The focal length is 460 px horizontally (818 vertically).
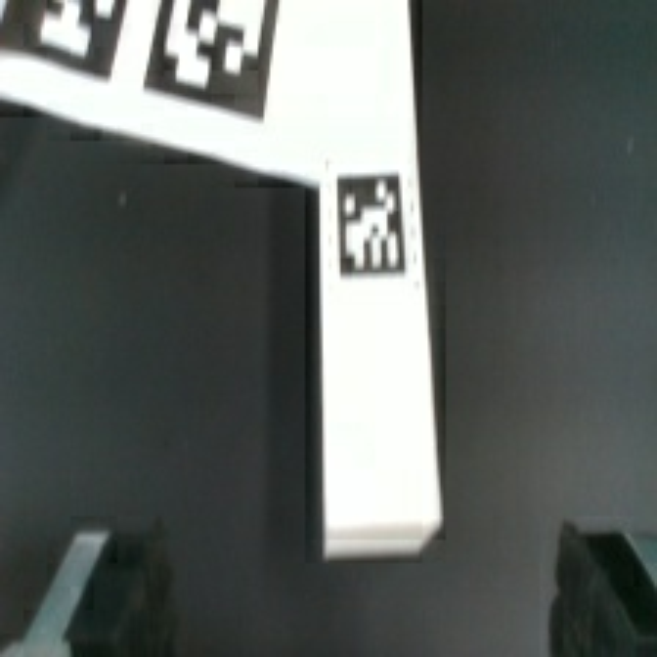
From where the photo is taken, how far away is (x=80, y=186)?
0.174 m

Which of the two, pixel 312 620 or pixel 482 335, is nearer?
pixel 312 620

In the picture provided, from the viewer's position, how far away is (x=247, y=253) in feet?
0.559

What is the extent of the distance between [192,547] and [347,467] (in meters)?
0.057

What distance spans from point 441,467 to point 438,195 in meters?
0.060

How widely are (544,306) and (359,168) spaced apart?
0.077 m

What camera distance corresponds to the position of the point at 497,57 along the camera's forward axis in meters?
0.193

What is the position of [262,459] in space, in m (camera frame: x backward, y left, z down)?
(-0.154, 0.024, 0.025)

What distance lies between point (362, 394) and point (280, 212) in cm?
6.4

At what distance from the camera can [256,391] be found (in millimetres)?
159

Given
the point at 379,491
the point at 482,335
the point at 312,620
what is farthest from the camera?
the point at 482,335

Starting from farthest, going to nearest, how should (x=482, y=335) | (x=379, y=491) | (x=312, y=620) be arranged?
(x=482, y=335)
(x=312, y=620)
(x=379, y=491)

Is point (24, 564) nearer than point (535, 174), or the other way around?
point (24, 564)

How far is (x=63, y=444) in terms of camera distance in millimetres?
153

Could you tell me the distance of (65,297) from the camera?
0.164 m

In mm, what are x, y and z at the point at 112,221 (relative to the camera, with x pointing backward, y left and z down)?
(-171, 81, -21)

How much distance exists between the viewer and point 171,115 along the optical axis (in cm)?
18.2

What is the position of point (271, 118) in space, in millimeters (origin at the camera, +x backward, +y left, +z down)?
(-183, 24, -46)

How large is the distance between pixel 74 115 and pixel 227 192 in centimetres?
6.3

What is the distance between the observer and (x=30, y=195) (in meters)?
0.173

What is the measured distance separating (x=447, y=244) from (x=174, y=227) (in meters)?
0.102

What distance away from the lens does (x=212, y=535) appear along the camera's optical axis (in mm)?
148

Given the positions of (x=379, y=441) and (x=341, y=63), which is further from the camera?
(x=341, y=63)
